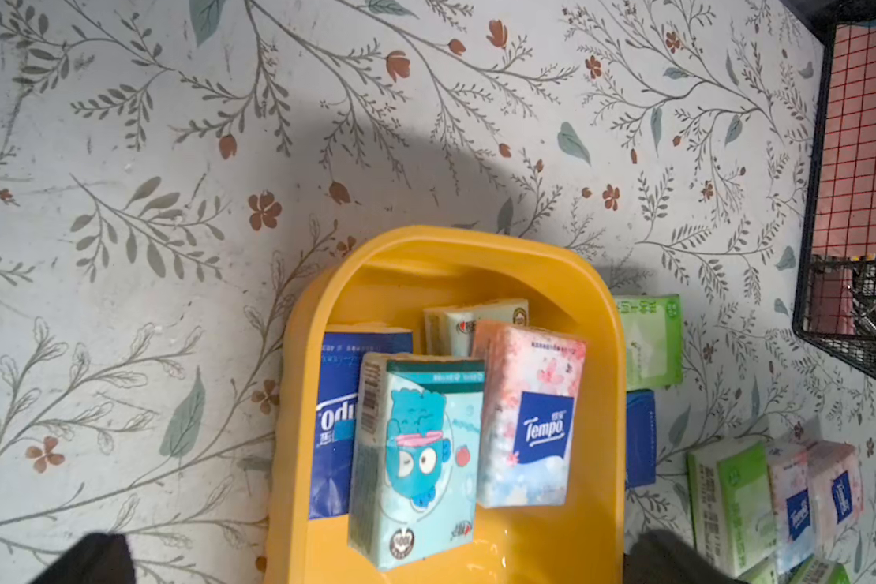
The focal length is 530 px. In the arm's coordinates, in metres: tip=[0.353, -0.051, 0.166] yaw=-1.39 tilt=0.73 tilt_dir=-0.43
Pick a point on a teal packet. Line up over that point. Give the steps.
Teal packet: at (413, 456)
Where the gripper would land: (212, 420)
Gap right in the image ≈ 0.065 m
Gap up in the image ≈ -0.010 m
Image right, in the arm's axes = (cos(yaw), sin(yaw)) = (cos(-1.39), sin(-1.39)) = (0.180, -0.984)
Image up, in the arm's axes = (-sin(yaw), cos(yaw)) = (0.984, 0.180)
Move = gap right × image right + gap up × image up = 0.065 × (0.180, -0.984) + (-0.010) × (0.984, 0.180) = (0.002, -0.066) m
Target = tip + move = (0.353, -0.051) + (0.002, -0.066) = (0.355, -0.117) m
Length of the move = √(0.002² + (-0.066)²) = 0.066 m
Lined up to begin with (within 0.02 m)? 0.066 ≥ 0.02, so no
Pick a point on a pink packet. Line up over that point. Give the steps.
Pink packet: at (529, 417)
Where the gripper would land: (212, 420)
Gap right in the image ≈ 0.123 m
Gap up in the image ≈ 0.000 m
Image right, in the arm's axes = (cos(yaw), sin(yaw)) = (cos(-1.39), sin(-1.39)) = (0.180, -0.984)
Image up, in the arm's axes = (-sin(yaw), cos(yaw)) = (0.984, 0.180)
Move = gap right × image right + gap up × image up = 0.123 × (0.180, -0.984) + 0.000 × (0.984, 0.180) = (0.022, -0.121) m
Target = tip + move = (0.353, -0.051) + (0.022, -0.121) = (0.375, -0.172) m
Length of the move = √(0.022² + (-0.121)²) = 0.123 m
Lined up to begin with (within 0.02 m)? 0.123 ≥ 0.02, so no
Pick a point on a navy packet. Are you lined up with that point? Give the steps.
Navy packet: at (335, 423)
Where the gripper would land: (212, 420)
Gap right in the image ≈ 0.042 m
Gap up in the image ≈ 0.000 m
Image right, in the arm's axes = (cos(yaw), sin(yaw)) = (cos(-1.39), sin(-1.39)) = (0.180, -0.984)
Image up, in the arm's axes = (-sin(yaw), cos(yaw)) = (0.984, 0.180)
Move = gap right × image right + gap up × image up = 0.042 × (0.180, -0.984) + 0.000 × (0.984, 0.180) = (0.008, -0.041) m
Target = tip + move = (0.353, -0.051) + (0.008, -0.041) = (0.361, -0.092) m
Length of the move = √(0.008² + (-0.041)²) = 0.042 m
Lined up (within 0.02 m)? 0.042 ≥ 0.02, so no
